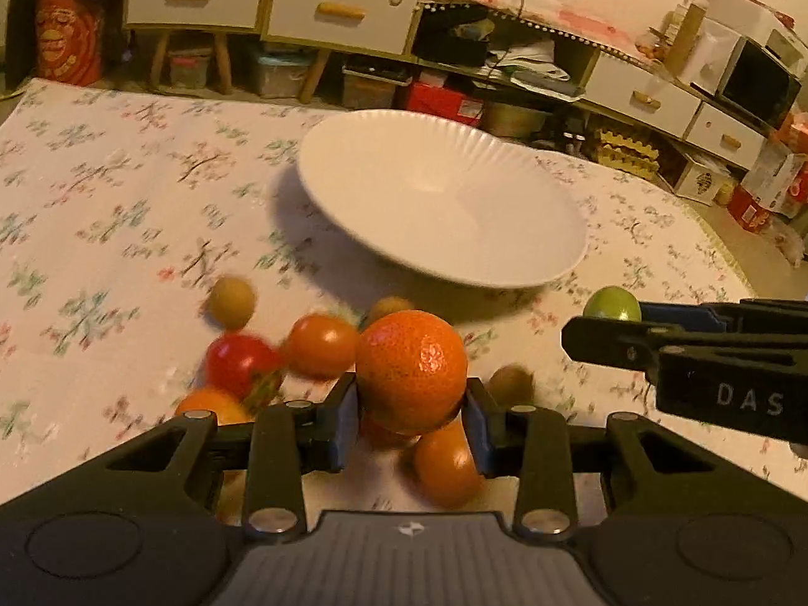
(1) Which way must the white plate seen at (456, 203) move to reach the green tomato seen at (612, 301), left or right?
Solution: Right
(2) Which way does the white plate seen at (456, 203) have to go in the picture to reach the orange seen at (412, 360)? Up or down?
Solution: Down
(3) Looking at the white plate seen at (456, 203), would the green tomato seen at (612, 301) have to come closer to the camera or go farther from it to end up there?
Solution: Farther
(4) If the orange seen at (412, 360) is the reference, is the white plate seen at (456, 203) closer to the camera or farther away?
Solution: Farther
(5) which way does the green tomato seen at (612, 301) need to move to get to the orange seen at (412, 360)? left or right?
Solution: Left
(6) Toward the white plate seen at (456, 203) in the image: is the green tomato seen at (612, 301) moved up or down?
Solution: Up
